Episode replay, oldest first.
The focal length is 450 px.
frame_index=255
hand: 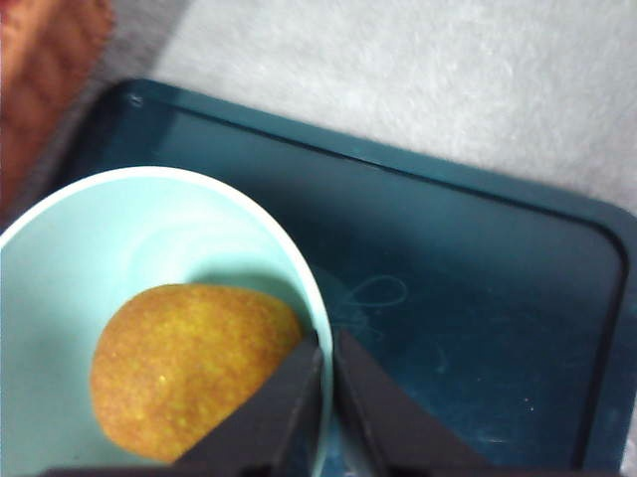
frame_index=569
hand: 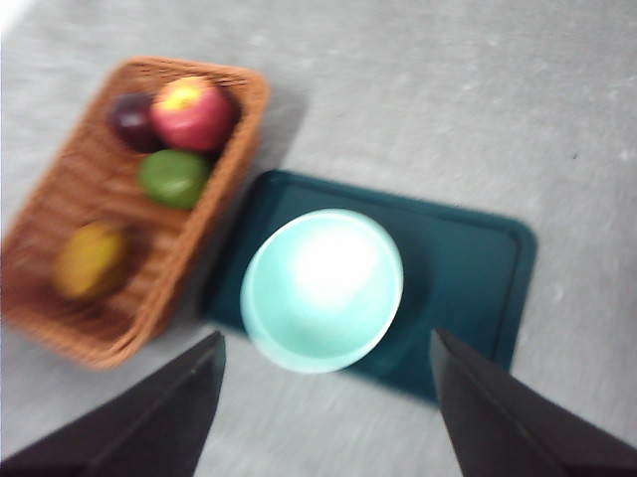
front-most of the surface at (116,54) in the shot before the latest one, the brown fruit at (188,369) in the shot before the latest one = brown fruit at (188,369) in the shot before the latest one
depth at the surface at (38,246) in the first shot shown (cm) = 11.9
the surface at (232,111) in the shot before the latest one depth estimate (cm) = 21.6
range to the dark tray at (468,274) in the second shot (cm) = 37.1
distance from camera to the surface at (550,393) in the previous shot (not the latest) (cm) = 17.0
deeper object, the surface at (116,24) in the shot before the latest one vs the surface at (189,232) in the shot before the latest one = surface at (116,24) in the shot before the latest one
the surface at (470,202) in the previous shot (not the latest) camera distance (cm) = 19.2
